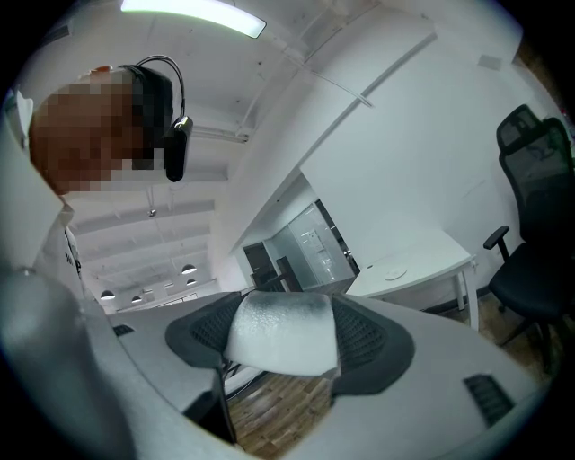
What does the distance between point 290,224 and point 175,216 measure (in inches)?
154.66

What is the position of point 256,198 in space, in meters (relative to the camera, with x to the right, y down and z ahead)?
(-0.556, -0.555, 2.422)

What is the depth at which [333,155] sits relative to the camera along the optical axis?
1.349m

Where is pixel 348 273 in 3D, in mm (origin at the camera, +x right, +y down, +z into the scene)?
(1869, 1382, 3812)

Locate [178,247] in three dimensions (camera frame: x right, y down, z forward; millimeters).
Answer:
(-4525, 804, 4749)

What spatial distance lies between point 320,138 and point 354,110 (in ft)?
1.577

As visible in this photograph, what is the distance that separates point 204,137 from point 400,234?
2.982 m

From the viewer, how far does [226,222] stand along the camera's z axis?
3747 millimetres

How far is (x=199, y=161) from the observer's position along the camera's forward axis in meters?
2.455

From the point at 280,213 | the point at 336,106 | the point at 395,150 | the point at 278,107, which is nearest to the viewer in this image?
the point at 395,150

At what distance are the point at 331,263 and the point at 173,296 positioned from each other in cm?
742.5

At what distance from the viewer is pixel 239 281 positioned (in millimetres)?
4883

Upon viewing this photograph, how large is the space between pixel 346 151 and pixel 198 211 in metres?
4.267

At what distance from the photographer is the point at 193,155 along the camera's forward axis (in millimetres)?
2252

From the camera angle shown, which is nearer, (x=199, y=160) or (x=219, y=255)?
(x=199, y=160)

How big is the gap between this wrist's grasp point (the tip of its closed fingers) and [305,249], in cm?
475.1

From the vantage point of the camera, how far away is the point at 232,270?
5.111 metres

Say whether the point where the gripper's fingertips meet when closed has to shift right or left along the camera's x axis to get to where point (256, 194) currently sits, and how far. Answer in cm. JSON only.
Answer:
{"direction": "left", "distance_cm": 54.8}

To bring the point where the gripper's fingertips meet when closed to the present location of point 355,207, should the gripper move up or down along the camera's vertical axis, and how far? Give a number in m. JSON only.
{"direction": "up", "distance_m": 0.265}

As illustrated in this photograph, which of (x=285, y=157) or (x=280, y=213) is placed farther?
(x=280, y=213)

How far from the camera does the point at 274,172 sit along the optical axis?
1968 mm

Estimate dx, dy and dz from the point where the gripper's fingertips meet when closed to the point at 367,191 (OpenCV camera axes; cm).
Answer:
(80.4, -41.2, 108.7)

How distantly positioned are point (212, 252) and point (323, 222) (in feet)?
17.296

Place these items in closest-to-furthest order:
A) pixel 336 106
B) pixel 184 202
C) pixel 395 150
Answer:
pixel 395 150
pixel 336 106
pixel 184 202

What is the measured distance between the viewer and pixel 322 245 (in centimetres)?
425.2

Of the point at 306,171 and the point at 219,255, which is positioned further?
the point at 219,255

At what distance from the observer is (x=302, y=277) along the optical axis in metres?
5.172
